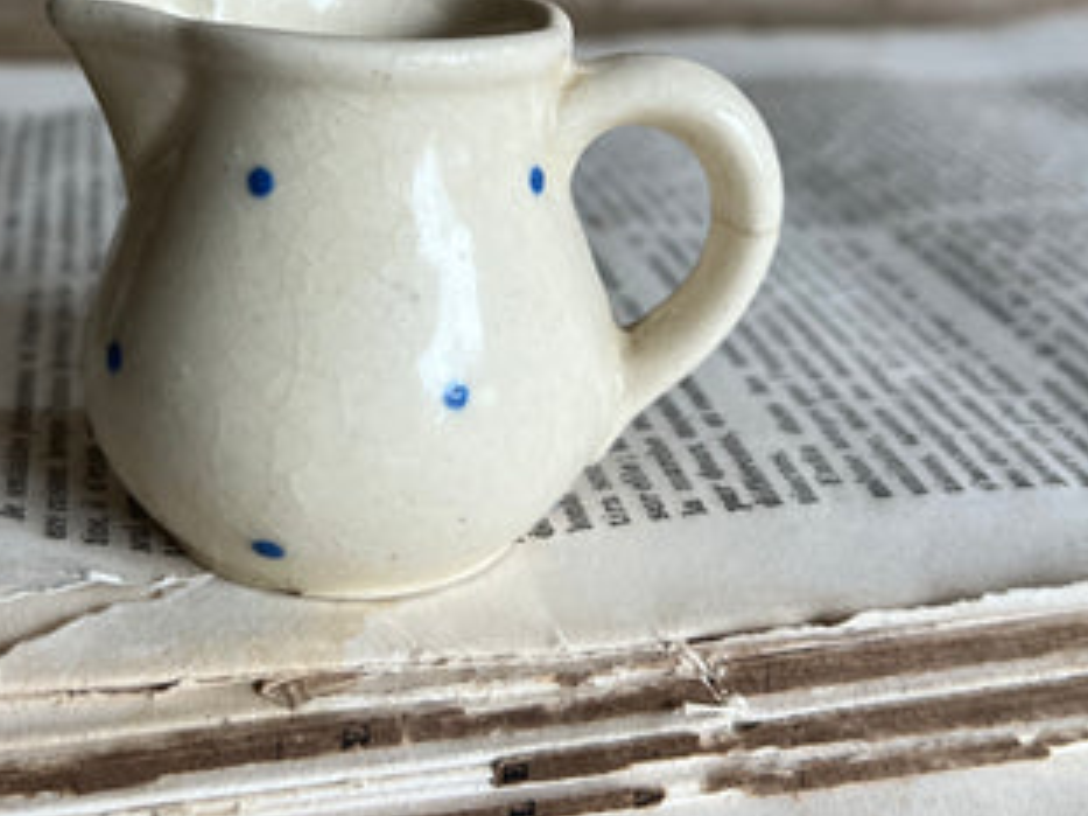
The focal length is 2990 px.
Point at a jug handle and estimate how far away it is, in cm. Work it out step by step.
Position in the image: (725, 187)
Opposite edges: (669, 57), (704, 355)
Span in pixels = sqrt((704 - 669)**2 + (355 - 57)**2) = 300 px
True span ~ 3.4 cm
Distance from the camera = focal length * true span / span in pixels = 2990 * 3.4 / 300 = 33.9 cm
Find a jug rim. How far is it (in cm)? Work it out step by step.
Position in the image: (316, 19)
Opposite edges: (50, 5), (568, 33)
Span in pixels = sqrt((568 - 50)**2 + (33 - 5)**2) = 519 px
True span ~ 6.0 cm
Distance from the camera = focal length * true span / span in pixels = 2990 * 6.0 / 519 = 34.6 cm
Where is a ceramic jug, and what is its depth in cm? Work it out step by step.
Position in the image: (376, 264)
Opposite edges: (96, 299), (774, 215)
Span in pixels = sqrt((774 - 96)**2 + (299 - 215)**2) = 683 px
True span ~ 7.3 cm
Distance from the camera = focal length * true span / span in pixels = 2990 * 7.3 / 683 = 32.0 cm
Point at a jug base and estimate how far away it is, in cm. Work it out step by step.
Position in the image: (344, 586)
Opposite edges: (183, 551), (519, 544)
Span in pixels = sqrt((519 - 183)**2 + (551 - 544)**2) = 336 px
True span ~ 3.6 cm
Distance from the camera = focal length * true span / span in pixels = 2990 * 3.6 / 336 = 32.0 cm
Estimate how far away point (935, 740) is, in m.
0.31
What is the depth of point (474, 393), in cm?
31.7
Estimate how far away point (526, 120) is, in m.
0.33
